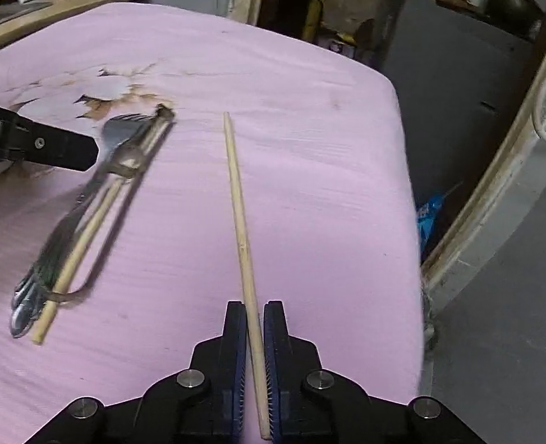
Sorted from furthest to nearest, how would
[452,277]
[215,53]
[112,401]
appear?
[452,277]
[215,53]
[112,401]

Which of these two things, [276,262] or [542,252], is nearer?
[276,262]

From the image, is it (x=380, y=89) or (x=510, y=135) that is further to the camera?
(x=510, y=135)

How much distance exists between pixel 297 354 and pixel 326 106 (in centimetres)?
23.2

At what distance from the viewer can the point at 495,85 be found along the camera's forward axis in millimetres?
888

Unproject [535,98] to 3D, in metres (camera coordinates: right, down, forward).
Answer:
(0.602, -0.278, 0.580)

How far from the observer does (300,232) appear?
16.5cm

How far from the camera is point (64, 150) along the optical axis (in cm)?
14.0

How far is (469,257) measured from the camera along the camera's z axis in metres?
0.87

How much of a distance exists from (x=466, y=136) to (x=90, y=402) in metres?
1.24

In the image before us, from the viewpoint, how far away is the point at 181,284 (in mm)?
136

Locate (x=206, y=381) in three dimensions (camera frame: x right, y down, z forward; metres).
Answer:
(-0.016, 0.040, 0.078)

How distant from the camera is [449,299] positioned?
98.1cm

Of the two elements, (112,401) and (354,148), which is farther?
(354,148)

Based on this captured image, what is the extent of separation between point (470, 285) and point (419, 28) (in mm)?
770

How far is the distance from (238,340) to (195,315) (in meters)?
0.03

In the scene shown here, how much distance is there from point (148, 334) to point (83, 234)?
0.204 feet

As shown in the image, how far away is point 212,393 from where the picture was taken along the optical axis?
7.8 cm

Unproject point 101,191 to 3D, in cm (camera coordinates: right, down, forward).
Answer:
(-9.0, -1.6, 16.6)

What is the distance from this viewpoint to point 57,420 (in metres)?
0.06

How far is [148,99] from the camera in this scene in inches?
9.66

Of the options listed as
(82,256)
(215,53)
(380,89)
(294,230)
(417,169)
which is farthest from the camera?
(417,169)
